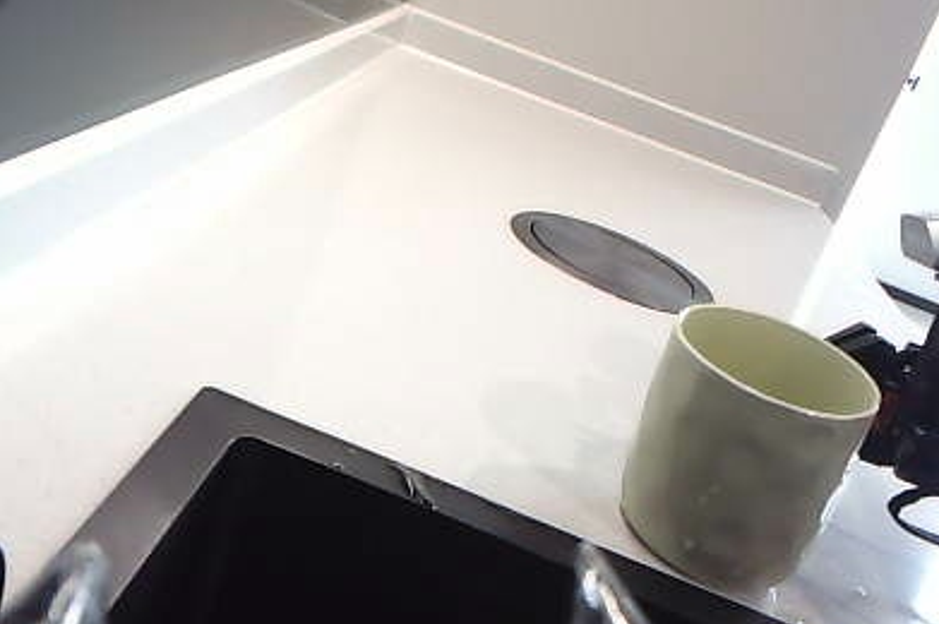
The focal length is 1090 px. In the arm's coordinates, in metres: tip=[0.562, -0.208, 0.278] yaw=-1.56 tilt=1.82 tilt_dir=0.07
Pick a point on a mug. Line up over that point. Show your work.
Mug: at (760, 414)
Where the gripper would land: below the picture
Gap right in the picture ≈ 0.167 m
Gap up in the picture ≈ 0.313 m
Picture right, in the arm's axes = (cos(yaw), sin(yaw)) = (cos(-1.56), sin(-1.56)) = (0.011, -1.000)
Picture up, in the arm's axes = (-sin(yaw), cos(yaw)) = (1.000, 0.011)
Move = gap right · picture right + gap up · picture up = 0.167 · (0.011, -1.000) + 0.313 · (1.000, 0.011) = (0.315, -0.164) m
Target = tip + move = (0.562, -0.208) + (0.315, -0.164) = (0.877, -0.372) m
Distance to move = √(0.315² + (-0.164)²) = 0.355 m
Already lined up (within 0.02 m)? 0.355 ≥ 0.02, so no
